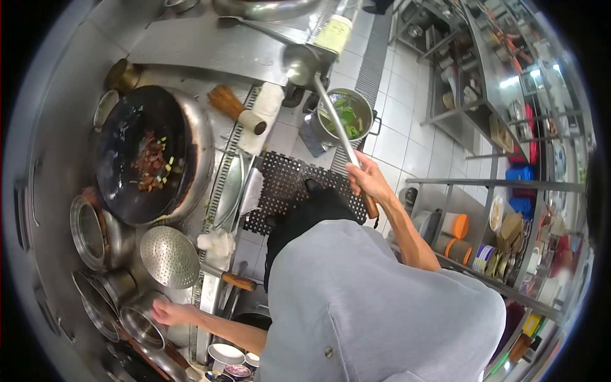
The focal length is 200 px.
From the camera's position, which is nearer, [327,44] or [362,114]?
[327,44]

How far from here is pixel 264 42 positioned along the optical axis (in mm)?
549

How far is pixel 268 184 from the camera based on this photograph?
1.359 meters

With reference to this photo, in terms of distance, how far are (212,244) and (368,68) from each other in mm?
1714

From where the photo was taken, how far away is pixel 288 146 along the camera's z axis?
134.4 centimetres

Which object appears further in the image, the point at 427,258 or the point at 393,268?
the point at 427,258

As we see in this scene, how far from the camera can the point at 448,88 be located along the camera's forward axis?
114.7 centimetres

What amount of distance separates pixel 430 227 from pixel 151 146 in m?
1.638

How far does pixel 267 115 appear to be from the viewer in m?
0.589

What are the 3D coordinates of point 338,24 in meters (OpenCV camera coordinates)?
(0.152, -0.711, 0.569)

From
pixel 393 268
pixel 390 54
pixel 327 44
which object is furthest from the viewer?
pixel 390 54

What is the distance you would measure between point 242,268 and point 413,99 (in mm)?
2003

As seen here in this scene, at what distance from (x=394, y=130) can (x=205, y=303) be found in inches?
66.65

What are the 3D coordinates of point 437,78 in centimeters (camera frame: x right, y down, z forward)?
(126.0, -109.2, 124.6)

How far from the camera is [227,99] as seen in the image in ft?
1.815

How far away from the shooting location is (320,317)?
204 millimetres

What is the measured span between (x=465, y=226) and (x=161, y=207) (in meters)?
1.416

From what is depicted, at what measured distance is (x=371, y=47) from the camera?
1337 mm

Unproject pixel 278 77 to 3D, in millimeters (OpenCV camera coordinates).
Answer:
(-80, -406, 585)

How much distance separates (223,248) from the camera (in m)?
0.548

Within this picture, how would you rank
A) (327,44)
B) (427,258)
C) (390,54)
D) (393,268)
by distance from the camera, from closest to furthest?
(393,268)
(427,258)
(327,44)
(390,54)

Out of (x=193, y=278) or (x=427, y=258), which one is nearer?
(x=427, y=258)

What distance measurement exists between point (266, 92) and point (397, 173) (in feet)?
4.088
